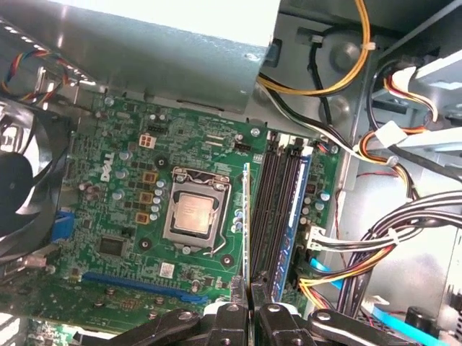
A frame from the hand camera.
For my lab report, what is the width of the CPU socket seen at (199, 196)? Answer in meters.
Best guess: 0.050 meters.
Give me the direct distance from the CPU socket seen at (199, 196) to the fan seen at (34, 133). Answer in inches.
That's roughly 5.1 inches.
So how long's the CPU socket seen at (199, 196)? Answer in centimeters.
7.1 centimeters or so.
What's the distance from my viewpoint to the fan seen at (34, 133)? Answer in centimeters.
I'd estimate 17.7 centimeters.
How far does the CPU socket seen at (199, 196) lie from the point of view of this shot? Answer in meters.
Estimated at 0.251 meters.
